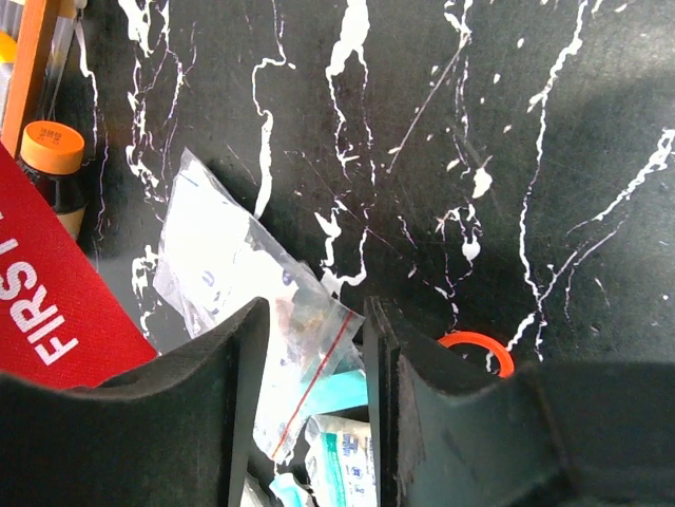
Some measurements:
- What distance separates point column 113, row 329 from the camera?
- About 16.5 cm from the camera.
- Please tell me the depth of point column 188, row 390 as seen from the camera.
- I'd estimate 7.1 cm.
- From this vantage point, how far off is point column 409, row 33?
- Estimated at 13.2 cm.
- What's the distance from my viewpoint to point column 55, row 166?
- Point column 55, row 166 sits about 22.8 cm away.
- Any idea how far point column 113, row 329 is from point column 409, row 33?
- I'd say 15.5 cm.
- How far is point column 484, row 55 from point column 55, row 166?
- Approximately 22.7 cm.
- For the log: distance between point column 529, row 224 and point column 501, row 174?
- About 1.7 cm.
- Give me the depth of point column 484, row 55.
- Roughly 12.2 cm.
